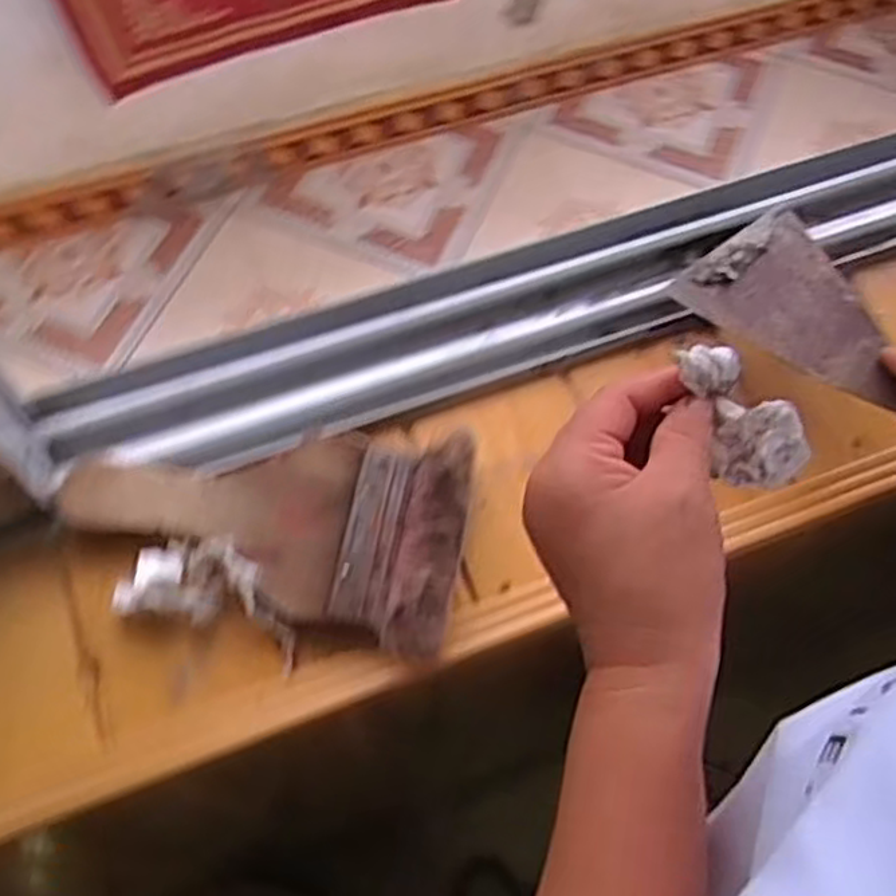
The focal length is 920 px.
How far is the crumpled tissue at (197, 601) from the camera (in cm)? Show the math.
Opposite edges: (116, 583), (296, 646)
Real size across the line of sight ~ 8.9 cm
Apparent size = sqrt((296 - 116)**2 + (646 - 583)**2) = 191 px
Distance from the camera = focal length * real size / apparent size = 920 * 8.9 / 191 = 42.9 cm
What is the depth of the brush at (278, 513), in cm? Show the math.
Opposite edges: (62, 484), (461, 564)
Real size across the line of sight ~ 19.4 cm
Apparent size = sqrt((461 - 62)**2 + (564 - 484)**2) = 407 px
Distance from the camera = focal length * real size / apparent size = 920 * 19.4 / 407 = 43.9 cm
